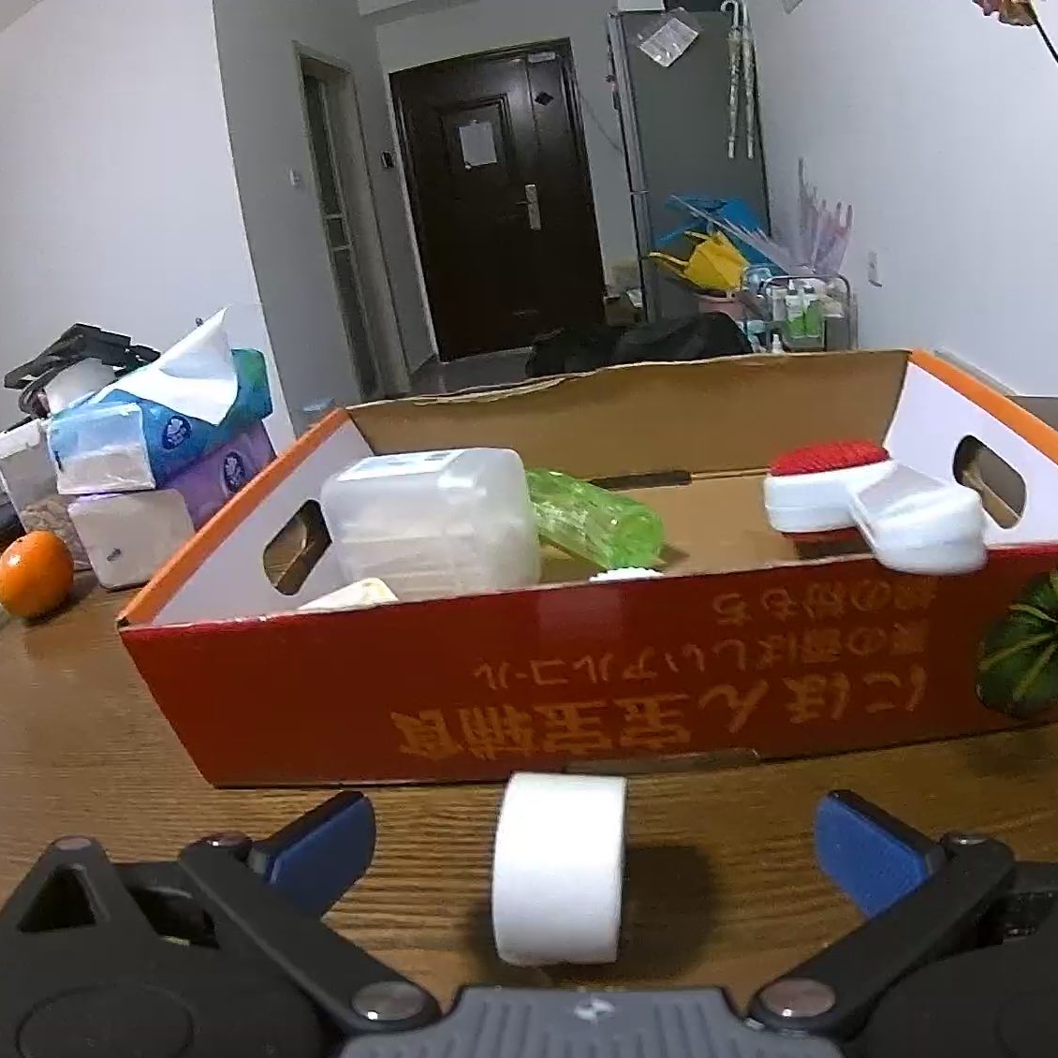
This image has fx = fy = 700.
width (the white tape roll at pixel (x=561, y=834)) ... 2.6 centimeters
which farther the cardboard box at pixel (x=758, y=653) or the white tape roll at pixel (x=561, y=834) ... the cardboard box
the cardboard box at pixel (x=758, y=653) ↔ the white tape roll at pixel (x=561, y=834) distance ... 7.2 centimeters
